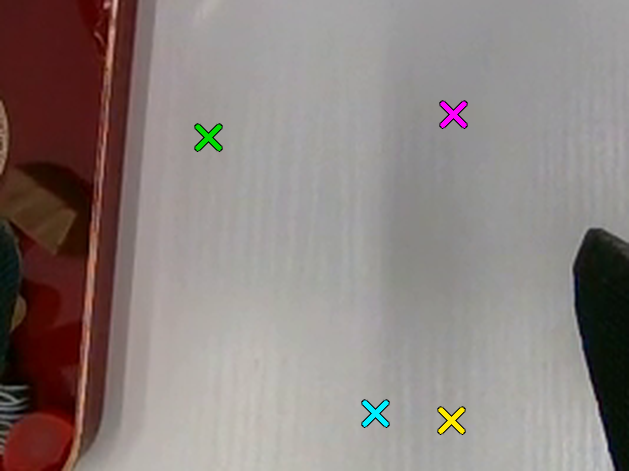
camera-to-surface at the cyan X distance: 28.5 centimeters
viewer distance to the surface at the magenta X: 27.0 centimeters
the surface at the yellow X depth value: 27.5 centimeters
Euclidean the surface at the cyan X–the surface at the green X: 10.3 centimeters
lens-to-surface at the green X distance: 30.5 centimeters
